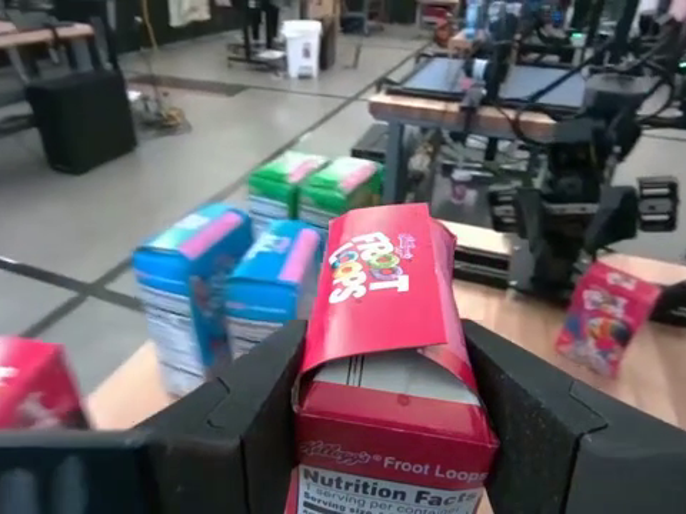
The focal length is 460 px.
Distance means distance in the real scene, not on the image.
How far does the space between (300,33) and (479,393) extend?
603.0 cm

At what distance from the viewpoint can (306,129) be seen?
13.428 ft

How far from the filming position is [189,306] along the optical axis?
0.273 m

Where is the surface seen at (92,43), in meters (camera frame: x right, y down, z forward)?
(-1.866, -1.590, 3.427)

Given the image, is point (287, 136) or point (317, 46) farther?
point (317, 46)

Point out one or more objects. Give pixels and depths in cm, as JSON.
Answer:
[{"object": "red box", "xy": [386, 343], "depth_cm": 8.3}]

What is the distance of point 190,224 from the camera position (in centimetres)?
28.7

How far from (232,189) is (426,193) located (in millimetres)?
1247

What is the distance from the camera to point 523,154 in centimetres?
310.0

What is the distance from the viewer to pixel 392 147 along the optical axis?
180.1cm

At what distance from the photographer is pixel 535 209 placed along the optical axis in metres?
0.487

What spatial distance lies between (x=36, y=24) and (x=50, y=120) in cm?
64.0

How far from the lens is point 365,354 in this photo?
0.085 m

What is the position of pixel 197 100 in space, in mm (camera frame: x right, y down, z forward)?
(-1485, -1603, 4743)

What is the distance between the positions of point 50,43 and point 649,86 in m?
3.673

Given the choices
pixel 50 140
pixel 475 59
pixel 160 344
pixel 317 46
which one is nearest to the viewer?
pixel 160 344

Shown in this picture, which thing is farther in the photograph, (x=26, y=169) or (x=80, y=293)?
(x=26, y=169)

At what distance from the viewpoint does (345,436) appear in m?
0.080
